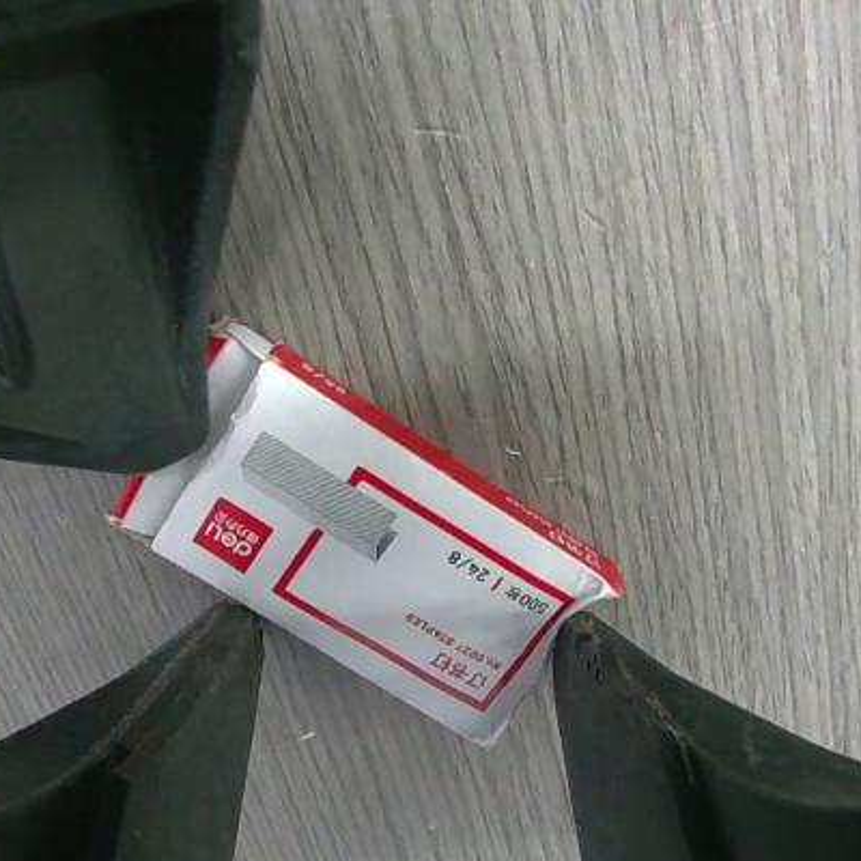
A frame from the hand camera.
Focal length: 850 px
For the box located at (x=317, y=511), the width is 4 cm.
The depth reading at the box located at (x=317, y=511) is 13 cm.
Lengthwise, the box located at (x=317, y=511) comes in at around 6 cm.
